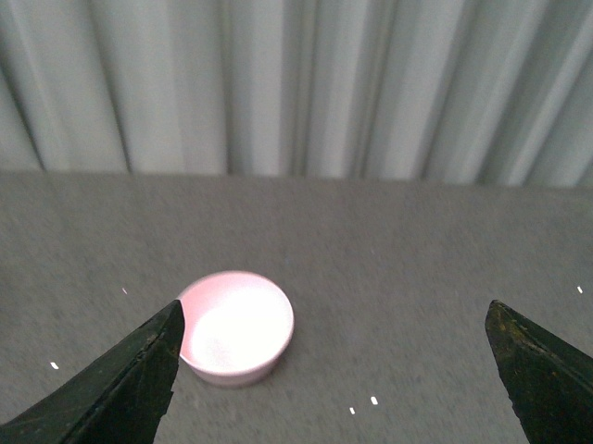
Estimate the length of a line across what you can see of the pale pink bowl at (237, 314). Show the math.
Real size ≈ 12.0 cm
Opposite edges: (234, 271), (238, 385)
Apparent size = √((238 - 234)² + (385 - 271)²) = 114 px
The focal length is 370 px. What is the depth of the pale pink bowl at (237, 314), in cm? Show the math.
Distance = focal length × real size / apparent size = 370 × 12.0 / 114 = 38.9 cm
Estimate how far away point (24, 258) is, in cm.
47.7
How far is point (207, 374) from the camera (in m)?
0.34
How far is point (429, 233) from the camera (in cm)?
58.2
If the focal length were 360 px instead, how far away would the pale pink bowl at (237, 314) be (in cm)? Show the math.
Distance = focal length × real size / apparent size = 360 × 12.0 / 114 = 37.9 cm
